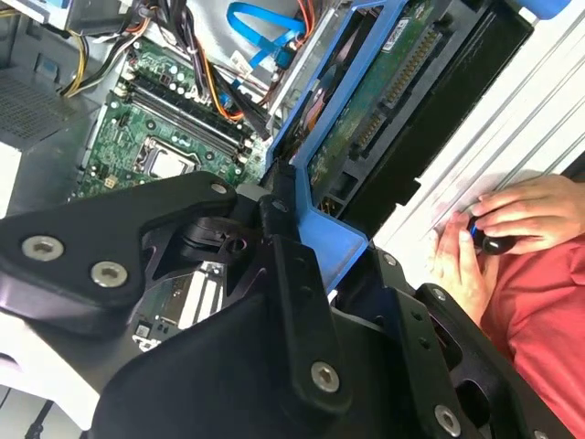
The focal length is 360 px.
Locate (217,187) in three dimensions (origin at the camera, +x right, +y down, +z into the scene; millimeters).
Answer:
(-23, -9, 113)

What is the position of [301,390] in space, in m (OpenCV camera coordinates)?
(0.002, 0.029, 0.060)

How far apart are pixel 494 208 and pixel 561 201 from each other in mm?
73

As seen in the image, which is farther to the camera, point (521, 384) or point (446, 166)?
point (446, 166)

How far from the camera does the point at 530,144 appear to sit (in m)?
0.463

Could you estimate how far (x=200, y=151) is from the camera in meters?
0.438

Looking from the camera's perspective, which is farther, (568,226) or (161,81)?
(568,226)

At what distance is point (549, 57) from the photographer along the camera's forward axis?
0.412 m

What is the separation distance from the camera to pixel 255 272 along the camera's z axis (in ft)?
0.327

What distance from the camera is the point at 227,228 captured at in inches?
4.52

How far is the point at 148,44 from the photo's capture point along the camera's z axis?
378 mm

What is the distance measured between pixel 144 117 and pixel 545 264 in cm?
65.9

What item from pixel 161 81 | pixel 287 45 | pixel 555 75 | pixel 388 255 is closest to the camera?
pixel 388 255

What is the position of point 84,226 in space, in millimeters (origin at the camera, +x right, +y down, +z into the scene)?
(-43, 2, 75)

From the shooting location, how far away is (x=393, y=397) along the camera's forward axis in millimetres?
78

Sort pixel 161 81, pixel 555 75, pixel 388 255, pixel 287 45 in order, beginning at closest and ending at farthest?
pixel 388 255 < pixel 287 45 < pixel 161 81 < pixel 555 75

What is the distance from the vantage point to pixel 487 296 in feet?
1.691

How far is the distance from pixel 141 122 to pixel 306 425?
1.389 ft

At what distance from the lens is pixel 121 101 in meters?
0.405

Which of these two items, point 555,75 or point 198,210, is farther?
point 555,75

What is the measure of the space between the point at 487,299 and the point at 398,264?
1.537 feet

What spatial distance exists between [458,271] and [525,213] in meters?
0.111
